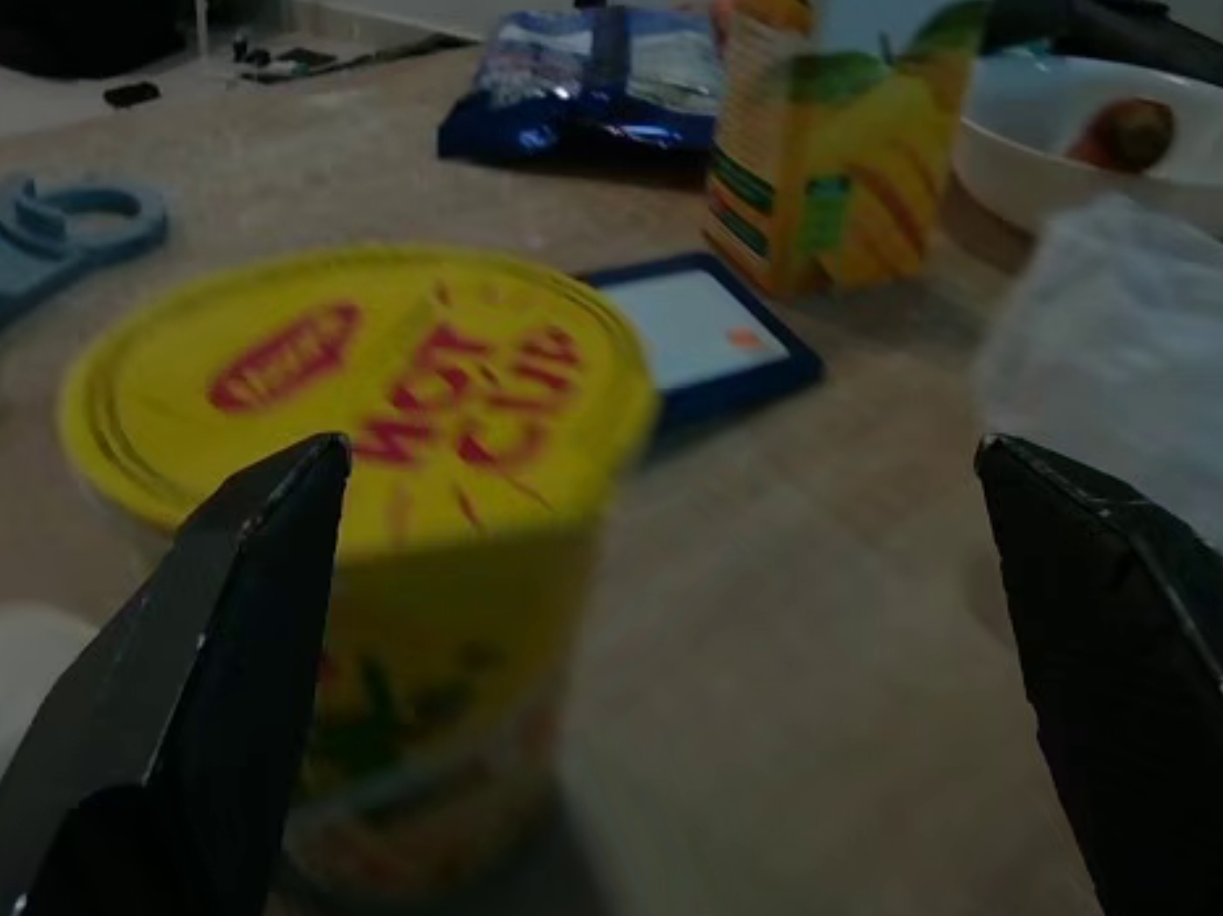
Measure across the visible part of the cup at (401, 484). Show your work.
Real size ≈ 10.9 cm
Edge pixels: (277, 260), (552, 758)
Size in the image = sqrt((552 - 277)^2 + (758 - 260)^2) = 569 px
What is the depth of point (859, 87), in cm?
37.5
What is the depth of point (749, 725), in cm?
24.8
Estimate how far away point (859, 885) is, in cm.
21.5
